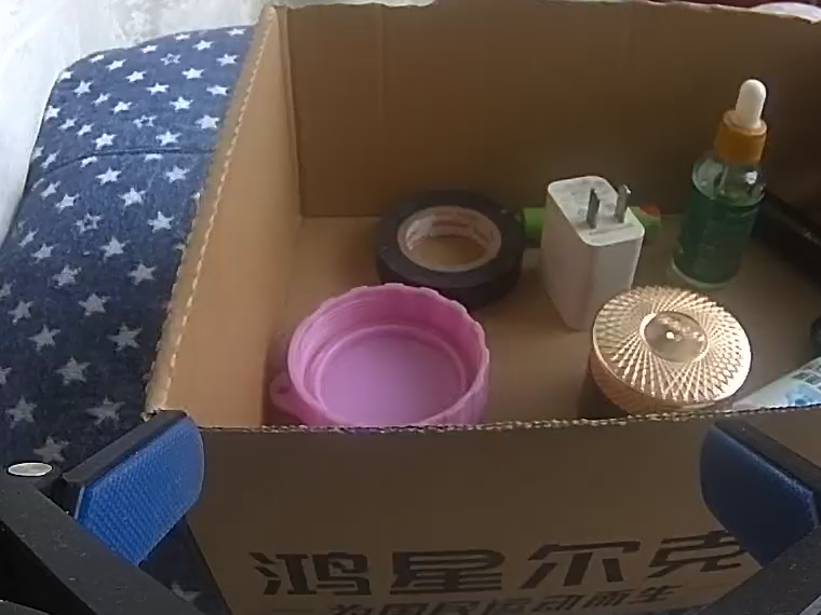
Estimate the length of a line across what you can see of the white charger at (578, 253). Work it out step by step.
Actual size ~ 4.4 cm
Opposite edges: (542, 253), (640, 253)
Size in the image = 640 - 542 = 98 px
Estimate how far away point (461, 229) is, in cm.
38.0
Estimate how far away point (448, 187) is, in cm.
38.4
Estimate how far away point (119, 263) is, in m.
0.369
